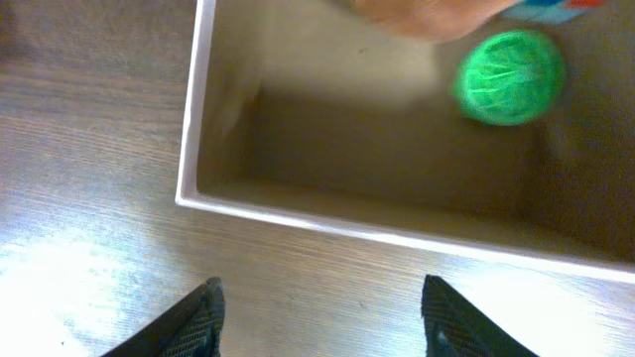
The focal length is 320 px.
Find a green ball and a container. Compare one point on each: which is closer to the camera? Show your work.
Green ball: at (510, 78), depth ≈ 18.1 cm
Container: at (333, 148), depth ≈ 21.4 cm
Comparison: 18.1 < 21.4
Closer to the camera: green ball
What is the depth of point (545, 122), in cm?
19.8
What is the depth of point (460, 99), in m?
0.204
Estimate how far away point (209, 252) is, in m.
0.227
